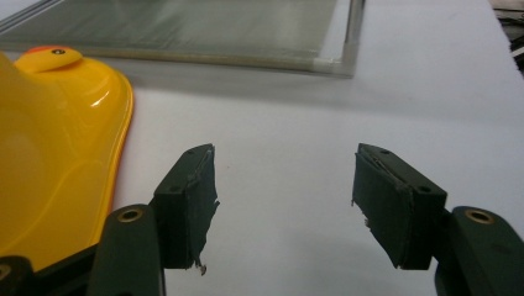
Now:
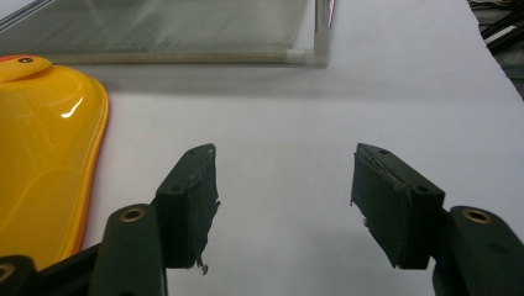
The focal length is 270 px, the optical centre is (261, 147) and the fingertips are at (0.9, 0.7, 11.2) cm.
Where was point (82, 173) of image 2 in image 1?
[108, 167]
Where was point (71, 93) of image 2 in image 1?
[98, 86]
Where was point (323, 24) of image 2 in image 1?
[354, 35]
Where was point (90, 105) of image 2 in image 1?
[116, 99]
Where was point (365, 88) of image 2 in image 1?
[390, 101]
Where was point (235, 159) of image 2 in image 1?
[248, 162]
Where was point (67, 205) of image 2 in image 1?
[93, 198]
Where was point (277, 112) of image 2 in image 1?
[300, 120]
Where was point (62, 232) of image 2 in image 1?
[87, 225]
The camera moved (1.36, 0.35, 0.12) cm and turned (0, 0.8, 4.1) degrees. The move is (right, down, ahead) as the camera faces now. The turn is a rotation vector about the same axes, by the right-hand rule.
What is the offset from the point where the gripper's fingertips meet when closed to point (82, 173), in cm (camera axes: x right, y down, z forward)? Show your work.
Same point in image 1: (108, 167)
Lens distortion: small
With the camera's turn undone = (108, 167) rotated by (0, -0.8, -4.1) degrees = (105, 178)
Shift in x = 105 − 82 = 23 px
Pixels from centre = 105 − 261 = -156 px
Depth = (focal length × move right − pixels from centre × move ahead) ÷ shift = (270 × 1.36 − (-156) × 0.12) ÷ 23 = (367.2 − (-18.72)) ÷ 23 = 385.92 ÷ 23 = 16.8 cm
Right of the camera ≈ -11.3 cm
Down from the camera ≈ 1.6 cm
Offset = (right, down, depth) − fingertips = (-11.3, 1.6, 16.8) − (0.9, 0.7, 11.2) = (-12.2, 0.9, 5.6) cm
Between the fingers? no
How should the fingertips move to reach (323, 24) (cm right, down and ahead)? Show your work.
Same point in image 1: (354, 35)
Lens distortion: small
With the camera's turn undone = (354, 35) rotated by (0, -0.8, -4.1) degrees = (342, 29)
Shift in x = 342 − 323 = 19 px
Pixels from centre = 342 − 261 = 81 px
Depth = (focal length × move right − pixels from centre × move ahead) ÷ shift = (270 × 1.36 − 81 × 0.12) ÷ 19 = (367.2 − 9.72) ÷ 19 = 357.48 ÷ 19 = 18.8 cm
Right of the camera = (x − centre x) × depth ÷ focal length = (323 − 261) × 18.8 ÷ 270 = 4.3 cm
Down from the camera = (y − centre y) × depth ÷ focal length = (24 − 147) × 18.8 ÷ 270 = -8.6 cm
Offset = (right, down, depth) − fingertips = (4.3, -8.6, 18.8) − (0.9, 0.7, 11.2) = (3.4, -9.3, 7.6) cm
Between the fingers? no
